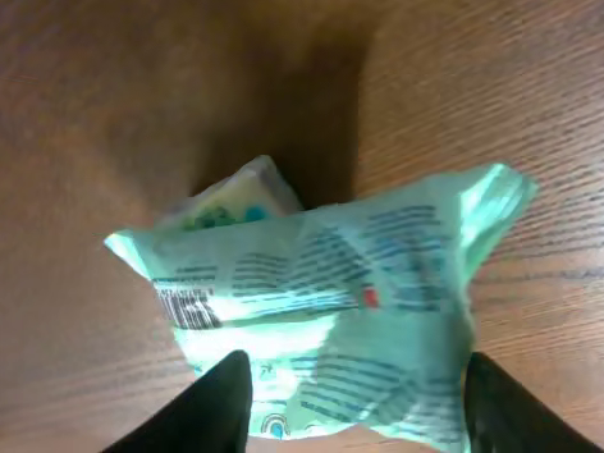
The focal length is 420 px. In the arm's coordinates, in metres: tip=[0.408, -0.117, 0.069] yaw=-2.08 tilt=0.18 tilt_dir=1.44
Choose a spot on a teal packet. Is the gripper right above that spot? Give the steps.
Teal packet: pixel (334, 300)
Spot straight below the gripper: (355, 367)
Gap right in the image ≈ -0.007 m
Gap up in the image ≈ 0.011 m
Image right, in the arm's axes = (cos(yaw), sin(yaw)) = (cos(-2.08), sin(-2.08)) = (-0.487, -0.873)
Image up, in the arm's axes = (-sin(yaw), cos(yaw)) = (0.873, -0.487)
Move = gap right × image right + gap up × image up = -0.007 × (-0.487, -0.873) + 0.011 × (0.873, -0.487) = (0.013, 0.001) m
New position = tip + move = (0.408, -0.117) + (0.013, 0.001) = (0.421, -0.116) m
Distance to move = √(0.013² + 0.001²) = 0.013 m
Lined up (within 0.02 m)? 0.013 < 0.02, so yes
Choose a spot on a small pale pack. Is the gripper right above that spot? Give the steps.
Small pale pack: pixel (237, 197)
Spot straight below the gripper: (355, 367)
Gap right in the image ≈ -0.047 m
Gap up in the image ≈ 0.018 m
Image right, in the arm's axes = (cos(yaw), sin(yaw)) = (cos(-2.08), sin(-2.08)) = (-0.487, -0.873)
Image up, in the arm's axes = (-sin(yaw), cos(yaw)) = (0.873, -0.487)
Move = gap right × image right + gap up × image up = -0.047 × (-0.487, -0.873) + 0.018 × (0.873, -0.487) = (0.039, 0.032) m
New position = tip + move = (0.408, -0.117) + (0.039, 0.032) = (0.447, -0.085) m
Distance to move = √(0.039² + 0.032²) = 0.050 m
Lined up (within 0.02 m)? 0.050 ≥ 0.02, so no
